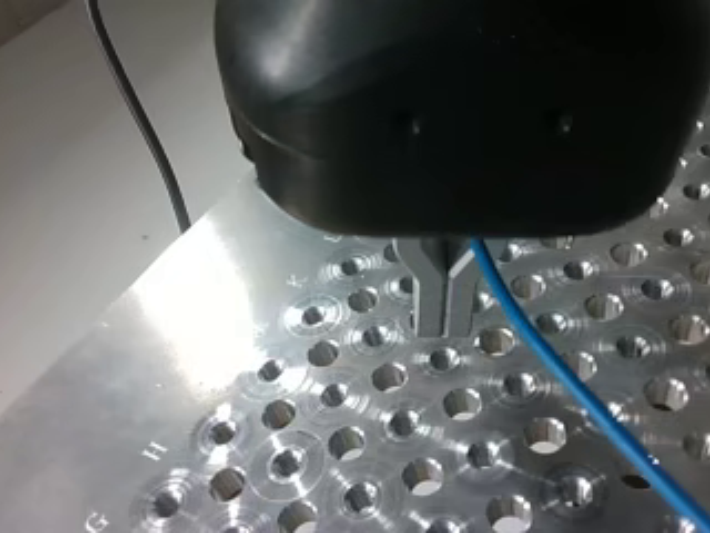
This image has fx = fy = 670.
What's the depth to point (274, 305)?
0.19m.
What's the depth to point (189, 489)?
0.16m.
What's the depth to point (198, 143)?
1.53m.
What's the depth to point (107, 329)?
0.20m.
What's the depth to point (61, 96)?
1.87m.
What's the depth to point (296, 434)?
0.16m.
